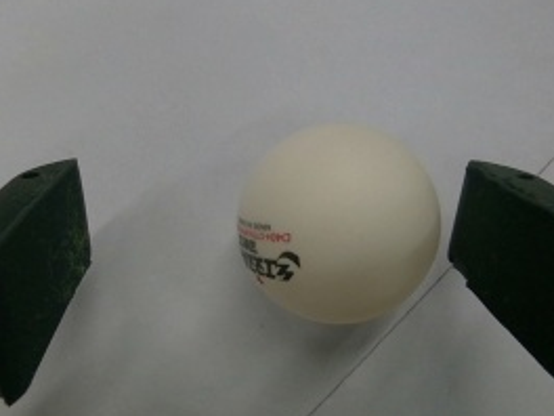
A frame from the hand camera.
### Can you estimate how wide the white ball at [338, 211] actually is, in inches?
About 1.5 in

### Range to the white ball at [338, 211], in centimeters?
About 7.6 cm

